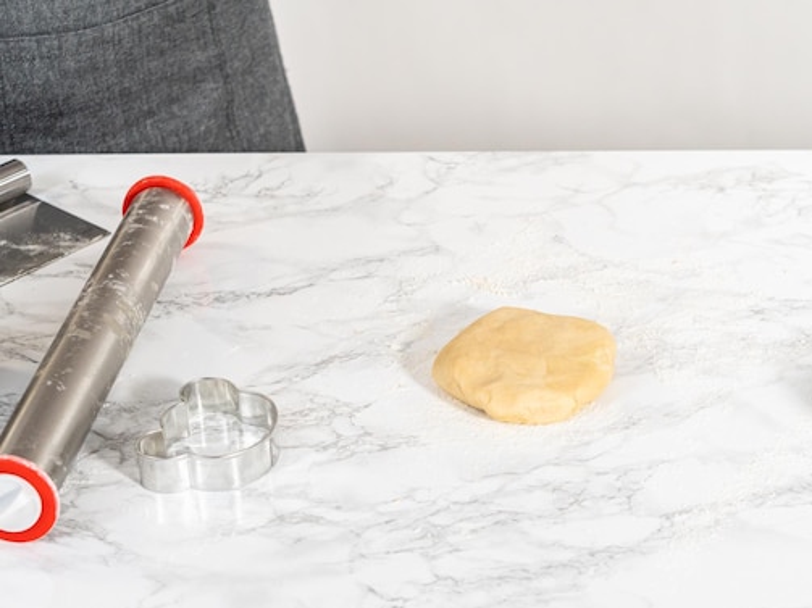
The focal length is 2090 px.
Q1. Guess how far the metal cookie cutter located at column 210, row 439 is from the lens. I need it in m. Digits only.
A1. 1.35

Q2. How much distance separates the camera from the ball of dough located at column 527, row 365 (m)? Digits only.
A2. 1.36

Q3. Along the viewing direction, how far away is the point at column 152, row 562 (m)? Digits only.
A3. 1.24

Q4. If I'm looking through this camera, how far away is the point at column 746, row 233 (m)? Digits only.
A4. 1.55

Q5. What is the depth value of the point at column 609, row 550 (m)? Digits only.
A5. 1.24

Q6. What's the camera depth reading for the point at column 286, row 392 (m)? Digits only.
A6. 1.38

